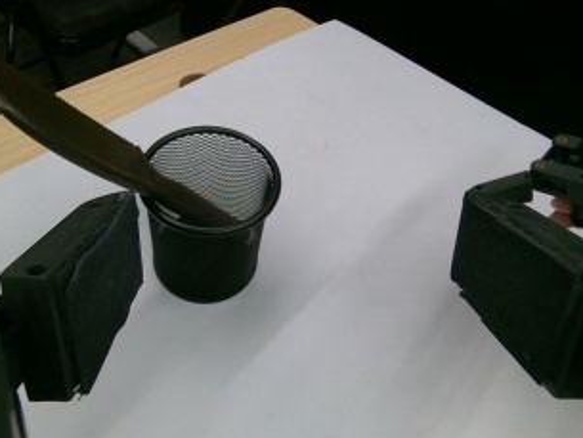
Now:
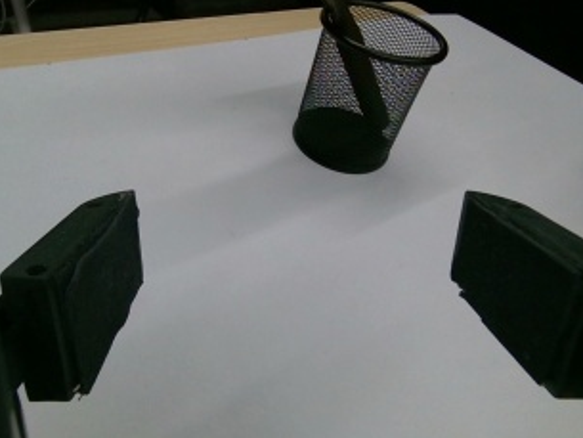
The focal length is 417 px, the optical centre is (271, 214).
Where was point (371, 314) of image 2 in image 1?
out of view
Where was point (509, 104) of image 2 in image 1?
[386, 142]
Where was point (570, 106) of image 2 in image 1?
[448, 125]
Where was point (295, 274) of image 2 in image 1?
out of view
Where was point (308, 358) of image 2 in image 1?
out of view
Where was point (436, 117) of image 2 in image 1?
[310, 186]
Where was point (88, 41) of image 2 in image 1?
out of view
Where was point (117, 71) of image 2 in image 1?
out of view
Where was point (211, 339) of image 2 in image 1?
out of view
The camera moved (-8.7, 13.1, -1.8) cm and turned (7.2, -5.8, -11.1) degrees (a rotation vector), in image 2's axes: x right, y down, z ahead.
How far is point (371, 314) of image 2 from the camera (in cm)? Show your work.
In image 1: out of view, so can't triangulate
Depth by eye ≈ 24.4 cm
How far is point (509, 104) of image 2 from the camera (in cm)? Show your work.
In image 1: (386, 142)
Lens distortion: small
Without the rotation = (386, 142) rotated by (-7.2, 5.8, 11.1) degrees = (438, 221)
Disparity in y = 221 − 104 = 117 px
Pixels from centre = 221 − 214 = 7 px
Depth = (focal length × move down − pixels from centre × move ahead) ÷ disparity = (417 × 13.1 − 7 × (-1.8)) ÷ 117 = (5462.7 − (-12.6)) ÷ 117 = 5475.3 ÷ 117 = 46.8 cm
